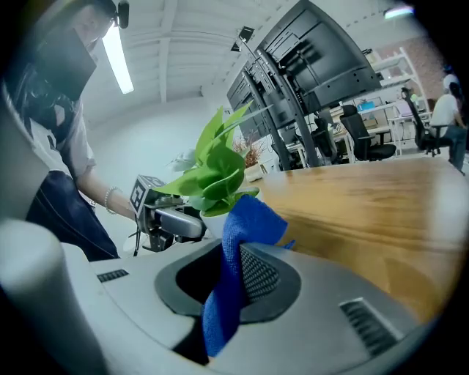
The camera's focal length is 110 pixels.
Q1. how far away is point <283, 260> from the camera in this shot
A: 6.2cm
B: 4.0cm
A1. A: 6.2cm

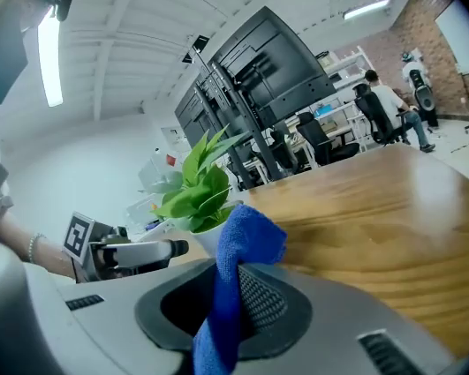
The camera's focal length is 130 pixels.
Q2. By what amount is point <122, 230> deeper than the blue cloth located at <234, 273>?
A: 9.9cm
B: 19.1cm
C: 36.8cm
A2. A: 9.9cm

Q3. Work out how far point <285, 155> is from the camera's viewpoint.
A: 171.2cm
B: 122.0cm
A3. A: 171.2cm

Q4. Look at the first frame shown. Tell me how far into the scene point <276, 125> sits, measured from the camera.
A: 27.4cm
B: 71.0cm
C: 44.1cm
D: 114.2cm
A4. B: 71.0cm

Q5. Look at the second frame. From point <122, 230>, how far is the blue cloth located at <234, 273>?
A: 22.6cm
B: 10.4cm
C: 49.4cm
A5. A: 22.6cm

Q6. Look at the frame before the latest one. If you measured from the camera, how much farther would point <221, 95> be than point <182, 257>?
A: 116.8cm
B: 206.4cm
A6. B: 206.4cm

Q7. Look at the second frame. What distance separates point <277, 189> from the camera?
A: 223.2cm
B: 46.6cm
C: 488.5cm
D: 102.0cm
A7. B: 46.6cm

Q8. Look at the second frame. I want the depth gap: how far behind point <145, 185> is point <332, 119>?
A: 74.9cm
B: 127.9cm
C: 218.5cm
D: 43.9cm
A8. A: 74.9cm

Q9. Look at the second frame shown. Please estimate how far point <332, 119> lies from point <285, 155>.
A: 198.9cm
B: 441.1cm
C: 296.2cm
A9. A: 198.9cm

